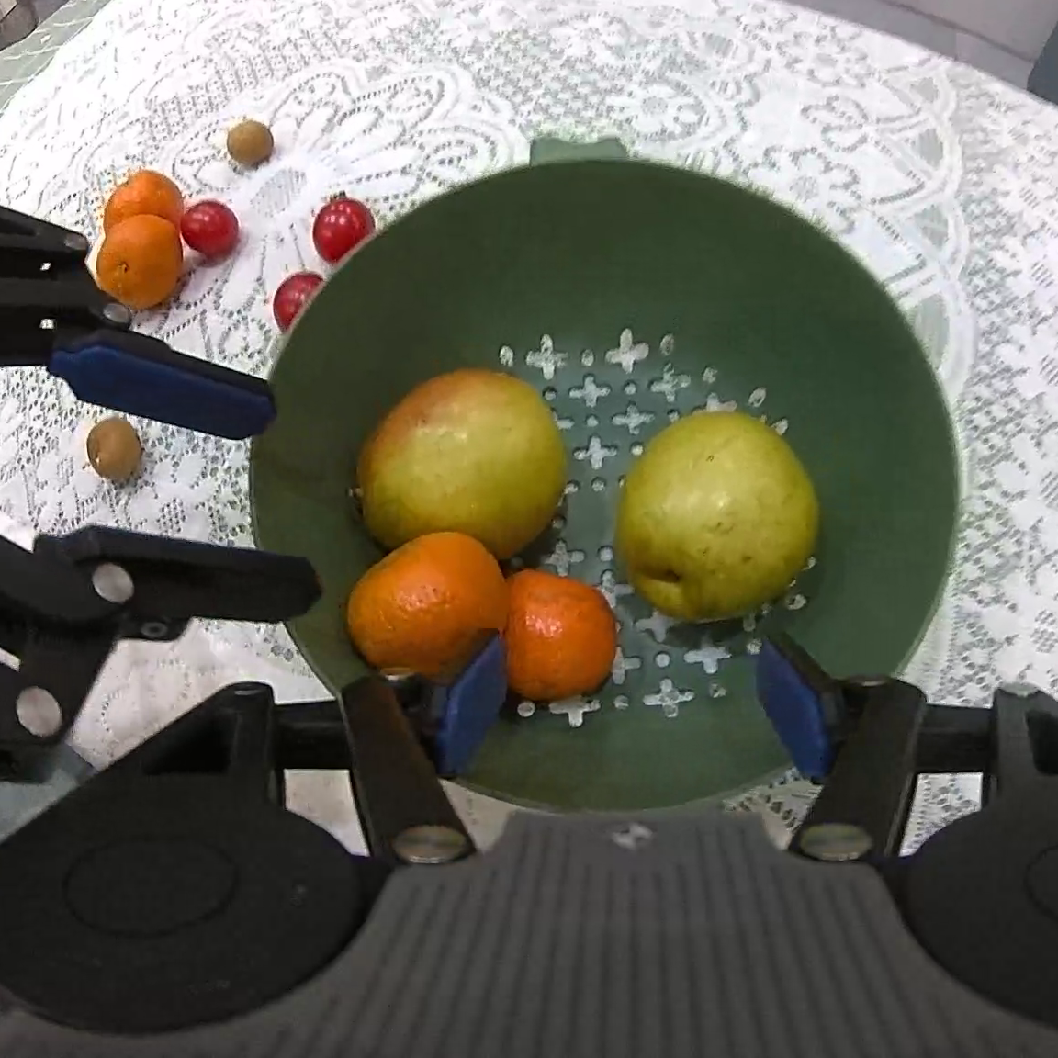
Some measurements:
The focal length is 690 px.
### Looking at this photo, is the small brown kiwi at <117, 450> or the orange at <422, 608> farther from where the picture was taken? Answer in a sentence.
I think the small brown kiwi.

### Not the length, the width: how wide is the yellow-green fruit at <718, 508> (millimeters)? A rough figure will do. Tell me briefly.
Something like 61 mm.

